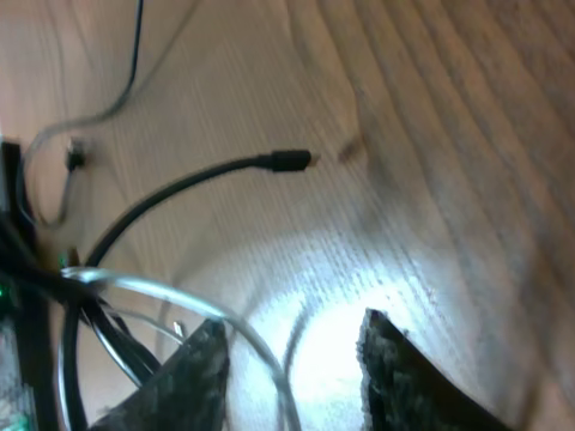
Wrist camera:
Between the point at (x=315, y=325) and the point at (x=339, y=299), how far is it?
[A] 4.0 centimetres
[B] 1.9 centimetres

[B]

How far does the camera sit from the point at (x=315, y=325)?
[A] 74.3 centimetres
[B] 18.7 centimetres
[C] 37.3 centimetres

[B]

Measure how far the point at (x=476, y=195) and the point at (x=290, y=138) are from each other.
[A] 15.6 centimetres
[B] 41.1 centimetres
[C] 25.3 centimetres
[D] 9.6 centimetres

[D]

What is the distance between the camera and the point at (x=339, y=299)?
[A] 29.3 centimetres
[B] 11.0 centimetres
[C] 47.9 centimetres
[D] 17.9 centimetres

[D]

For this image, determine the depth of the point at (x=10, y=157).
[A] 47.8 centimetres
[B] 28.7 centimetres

[A]

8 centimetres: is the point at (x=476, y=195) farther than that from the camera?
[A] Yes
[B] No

[A]

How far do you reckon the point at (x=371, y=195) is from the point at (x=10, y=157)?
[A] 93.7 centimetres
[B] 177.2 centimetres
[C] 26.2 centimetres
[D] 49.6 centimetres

[D]

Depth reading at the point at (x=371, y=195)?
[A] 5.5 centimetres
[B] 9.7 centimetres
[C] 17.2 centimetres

[C]

